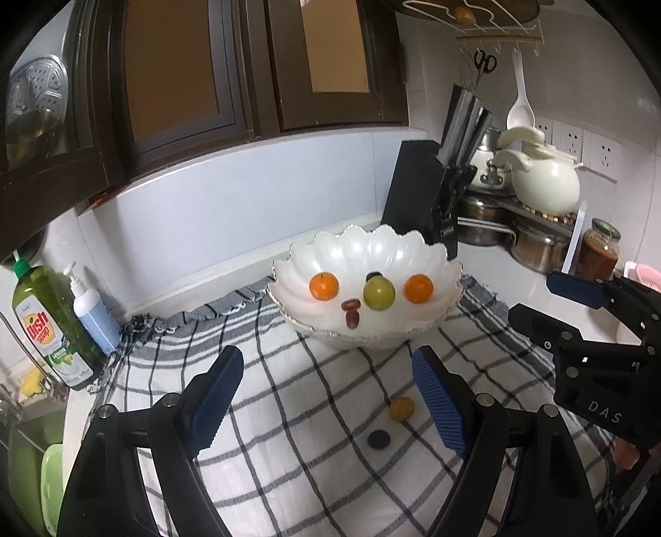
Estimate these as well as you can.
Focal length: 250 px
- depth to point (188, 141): 41.1 centimeters
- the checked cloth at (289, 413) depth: 25.2 centimeters
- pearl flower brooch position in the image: no pearl flower brooch in this image
